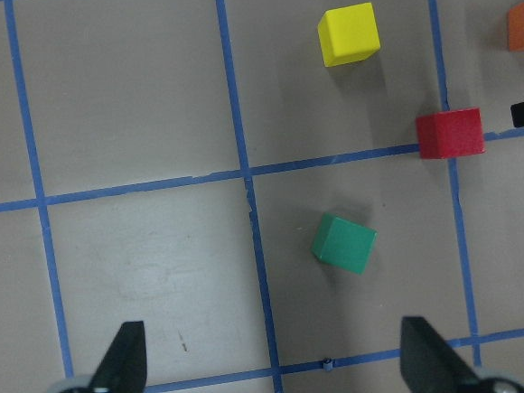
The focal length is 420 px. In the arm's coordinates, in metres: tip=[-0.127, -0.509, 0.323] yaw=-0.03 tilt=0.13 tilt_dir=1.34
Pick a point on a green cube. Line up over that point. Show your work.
Green cube: at (344, 243)
Spot straight below the gripper: (243, 230)
Gap right in the image ≈ 0.104 m
Gap up in the image ≈ -0.010 m
Image right, in the arm's axes = (cos(yaw), sin(yaw)) = (cos(-0.03), sin(-0.03)) = (1.000, -0.030)
Image up, in the arm's axes = (-sin(yaw), cos(yaw)) = (0.030, 1.000)
Move = gap right * image right + gap up * image up = 0.104 * (1.000, -0.030) + (-0.010) * (0.030, 1.000) = (0.104, -0.013) m
Goal = tip + move = (-0.127, -0.509) + (0.104, -0.013) = (-0.023, -0.522) m
Length of the move = sqrt(0.104^2 + (-0.013)^2) = 0.105 m
Lined up before moving (within 0.02 m)? 0.105 >= 0.02, so no
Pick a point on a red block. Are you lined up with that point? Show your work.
Red block: at (448, 135)
Spot straight below the gripper: (243, 230)
Gap right in the image ≈ 0.217 m
Gap up in the image ≈ 0.102 m
Image right, in the arm's axes = (cos(yaw), sin(yaw)) = (cos(-0.03), sin(-0.03)) = (1.000, -0.030)
Image up, in the arm's axes = (-sin(yaw), cos(yaw)) = (0.030, 1.000)
Move = gap right * image right + gap up * image up = 0.217 * (1.000, -0.030) + 0.102 * (0.030, 1.000) = (0.220, 0.095) m
Goal = tip + move = (-0.127, -0.509) + (0.220, 0.095) = (0.093, -0.414) m
Length of the move = sqrt(0.220^2 + 0.095^2) = 0.240 m
Lined up (within 0.02 m)? 0.240 >= 0.02, so no
